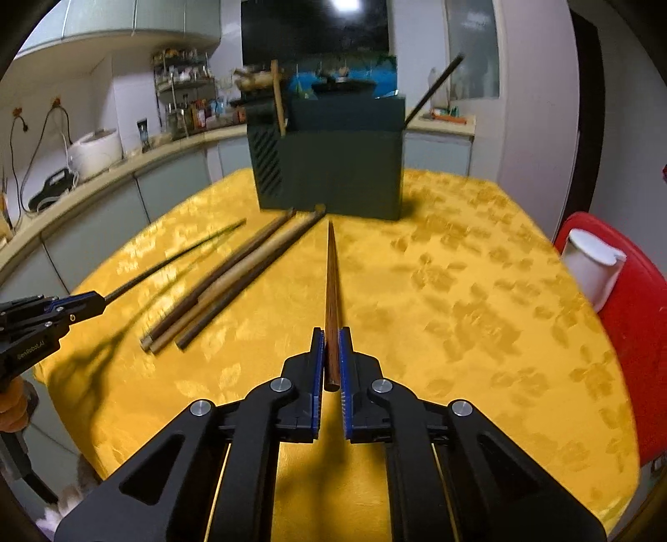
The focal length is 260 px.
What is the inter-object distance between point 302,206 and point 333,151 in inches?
3.73

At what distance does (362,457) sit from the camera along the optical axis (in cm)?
10.9

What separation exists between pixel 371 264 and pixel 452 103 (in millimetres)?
1331

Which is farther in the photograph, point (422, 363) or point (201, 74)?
point (201, 74)

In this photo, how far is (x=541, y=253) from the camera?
0.25m

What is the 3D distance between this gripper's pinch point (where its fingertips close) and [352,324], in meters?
0.06

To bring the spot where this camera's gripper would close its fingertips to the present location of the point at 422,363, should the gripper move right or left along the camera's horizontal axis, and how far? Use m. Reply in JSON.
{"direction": "right", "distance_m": 0.060}

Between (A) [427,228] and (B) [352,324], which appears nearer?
(B) [352,324]

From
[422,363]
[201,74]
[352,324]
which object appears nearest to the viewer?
[422,363]

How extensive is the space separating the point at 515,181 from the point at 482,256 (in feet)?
2.03

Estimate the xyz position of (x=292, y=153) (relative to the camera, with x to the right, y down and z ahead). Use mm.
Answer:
(-50, -155, 304)

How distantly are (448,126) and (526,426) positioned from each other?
1.01m

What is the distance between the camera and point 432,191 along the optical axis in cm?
41.5

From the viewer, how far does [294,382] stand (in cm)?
7.7

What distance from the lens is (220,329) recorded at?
18.7 centimetres

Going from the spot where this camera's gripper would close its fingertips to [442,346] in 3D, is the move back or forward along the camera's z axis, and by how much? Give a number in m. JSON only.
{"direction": "forward", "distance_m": 0.036}

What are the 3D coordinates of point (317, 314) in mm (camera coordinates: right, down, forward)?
(-11, 32, 199)

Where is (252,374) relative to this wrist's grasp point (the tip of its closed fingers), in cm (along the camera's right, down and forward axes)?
(-5.3, 3.0, 2.6)

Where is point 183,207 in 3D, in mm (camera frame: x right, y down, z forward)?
(-290, -129, 433)

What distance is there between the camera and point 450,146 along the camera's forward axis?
2.762ft

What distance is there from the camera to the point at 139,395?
5.21 inches

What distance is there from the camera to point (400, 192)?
12.15 inches

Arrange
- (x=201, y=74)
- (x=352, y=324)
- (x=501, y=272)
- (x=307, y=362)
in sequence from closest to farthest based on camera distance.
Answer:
(x=307, y=362) → (x=352, y=324) → (x=501, y=272) → (x=201, y=74)

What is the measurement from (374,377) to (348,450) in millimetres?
70

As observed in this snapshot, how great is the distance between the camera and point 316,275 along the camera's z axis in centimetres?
23.9

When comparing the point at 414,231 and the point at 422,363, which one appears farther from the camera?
the point at 414,231

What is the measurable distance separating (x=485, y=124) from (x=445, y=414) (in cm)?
96.2
